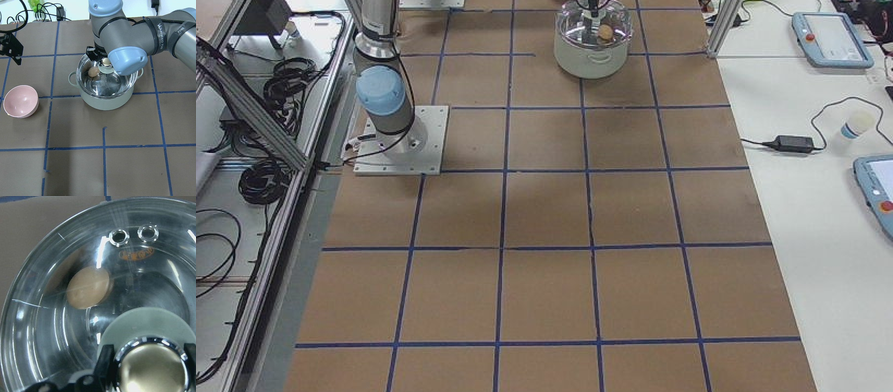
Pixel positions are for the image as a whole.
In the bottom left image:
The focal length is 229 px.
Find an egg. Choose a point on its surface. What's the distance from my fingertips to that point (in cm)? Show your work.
Where the fingertips would meet: pixel (147, 356), depth ≈ 16.0 cm
Egg: pixel (88, 287), depth ≈ 25.9 cm
Ahead = object depth − fingertip depth = 25.9 − 16.0 = 9.9 cm
Right of the fingertips ≈ -6.0 cm
Down from the fingertips ≈ -4.2 cm
Distance = √(ahead² + right² + down²) = √(9.9² + (-6.0)² + (-4.2)²) = 12.3 cm
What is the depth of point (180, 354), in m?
0.13
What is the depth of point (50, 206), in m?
0.34
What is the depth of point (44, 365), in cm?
22.0
